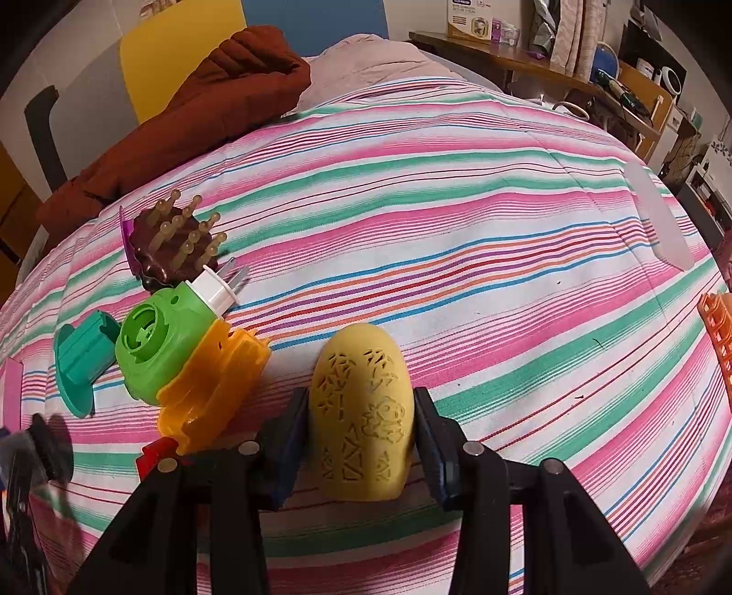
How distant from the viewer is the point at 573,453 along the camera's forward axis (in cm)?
9.8

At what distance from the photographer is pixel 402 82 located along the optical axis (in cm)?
28.3

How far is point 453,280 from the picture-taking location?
0.489ft

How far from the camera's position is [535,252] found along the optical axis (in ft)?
0.505

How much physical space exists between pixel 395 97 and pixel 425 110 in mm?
56

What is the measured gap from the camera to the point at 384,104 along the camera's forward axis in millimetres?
254

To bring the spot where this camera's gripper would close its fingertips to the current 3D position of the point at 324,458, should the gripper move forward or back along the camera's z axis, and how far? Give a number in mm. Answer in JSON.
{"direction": "back", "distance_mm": 35}

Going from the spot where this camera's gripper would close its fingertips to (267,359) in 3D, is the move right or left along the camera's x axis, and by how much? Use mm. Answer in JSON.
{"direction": "left", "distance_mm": 48}

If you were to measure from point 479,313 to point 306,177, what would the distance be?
0.162 m

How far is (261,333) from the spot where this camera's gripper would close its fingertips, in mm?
62

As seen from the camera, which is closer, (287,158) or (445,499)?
(445,499)

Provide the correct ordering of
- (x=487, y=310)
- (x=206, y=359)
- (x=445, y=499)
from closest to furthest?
(x=445, y=499)
(x=206, y=359)
(x=487, y=310)

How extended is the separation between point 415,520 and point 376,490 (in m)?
0.030

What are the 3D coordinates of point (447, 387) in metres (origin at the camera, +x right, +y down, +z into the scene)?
(0.041, 0.032, 0.123)

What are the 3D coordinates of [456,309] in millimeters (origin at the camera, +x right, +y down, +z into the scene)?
(51, -5, 141)

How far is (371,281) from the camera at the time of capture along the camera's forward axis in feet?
0.501

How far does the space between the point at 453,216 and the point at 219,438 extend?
0.626 feet

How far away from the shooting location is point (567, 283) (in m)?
0.141

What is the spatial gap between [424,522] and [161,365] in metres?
0.136

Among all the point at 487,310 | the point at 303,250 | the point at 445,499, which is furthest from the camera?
the point at 303,250

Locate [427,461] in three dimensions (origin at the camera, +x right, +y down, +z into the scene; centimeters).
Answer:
(2.2, 4.6, 8.2)

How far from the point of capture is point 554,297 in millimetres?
138

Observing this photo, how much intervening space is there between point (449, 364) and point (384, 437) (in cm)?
5.4

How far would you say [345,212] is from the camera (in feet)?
0.582

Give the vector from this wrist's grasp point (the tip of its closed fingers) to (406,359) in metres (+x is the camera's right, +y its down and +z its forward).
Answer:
(0.021, -0.018, 0.002)

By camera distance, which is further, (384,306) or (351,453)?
(384,306)

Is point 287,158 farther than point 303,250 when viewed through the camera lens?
Yes
